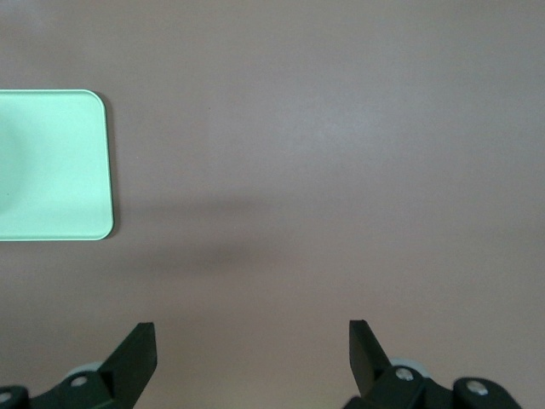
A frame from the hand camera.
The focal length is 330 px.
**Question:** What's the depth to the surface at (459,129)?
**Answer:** Approximately 57.6 centimeters.

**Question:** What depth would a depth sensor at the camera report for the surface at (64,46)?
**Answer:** That's 55.9 centimeters.

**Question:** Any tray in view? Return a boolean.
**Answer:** True

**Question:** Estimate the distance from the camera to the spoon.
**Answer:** I'd need a view that shows the spoon, and this one doesn't.

